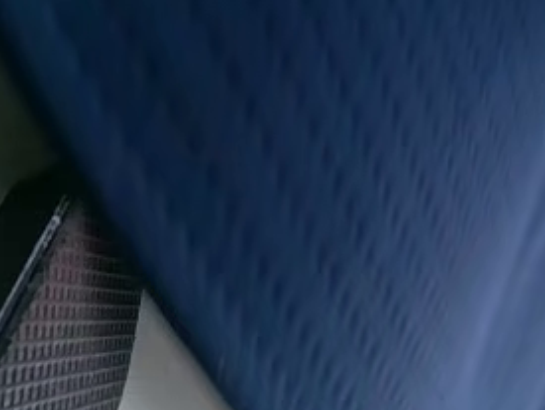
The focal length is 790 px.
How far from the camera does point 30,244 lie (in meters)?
0.07

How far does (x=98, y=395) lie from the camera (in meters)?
0.08

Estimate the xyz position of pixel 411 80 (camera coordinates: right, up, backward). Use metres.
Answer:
(0.019, 0.017, -0.107)

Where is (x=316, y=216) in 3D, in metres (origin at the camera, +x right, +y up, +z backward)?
(0.006, -0.001, -0.103)

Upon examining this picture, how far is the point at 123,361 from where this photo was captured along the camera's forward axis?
0.272 ft

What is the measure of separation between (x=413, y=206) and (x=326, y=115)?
0.106ft

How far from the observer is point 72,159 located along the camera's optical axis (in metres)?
0.07

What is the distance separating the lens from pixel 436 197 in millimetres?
124

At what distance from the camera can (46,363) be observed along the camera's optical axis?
0.07 meters

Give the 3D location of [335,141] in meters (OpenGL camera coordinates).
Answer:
(0.008, 0.008, -0.095)

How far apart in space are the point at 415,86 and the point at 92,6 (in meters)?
0.05

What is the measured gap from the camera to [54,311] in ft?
0.23

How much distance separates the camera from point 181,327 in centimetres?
8.9

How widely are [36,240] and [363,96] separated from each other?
45 millimetres

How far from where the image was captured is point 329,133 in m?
0.09
